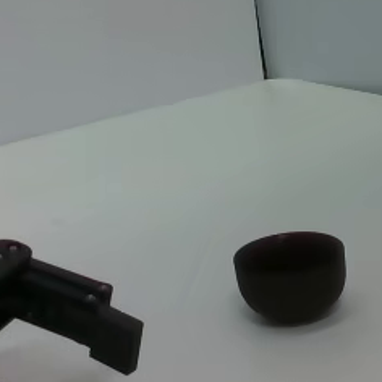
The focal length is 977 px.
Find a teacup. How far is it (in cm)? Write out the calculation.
Location: (290, 276)
Edge pixels: (237, 279), (345, 279)
Apparent size = 345 − 237 = 108 px
Actual size ≈ 4.9 cm
Depth = focal length × actual size / apparent size = 977 × 4.9 / 108 = 44.3 cm
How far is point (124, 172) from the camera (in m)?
0.725
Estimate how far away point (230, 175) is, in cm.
68.1
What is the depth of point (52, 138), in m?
0.858
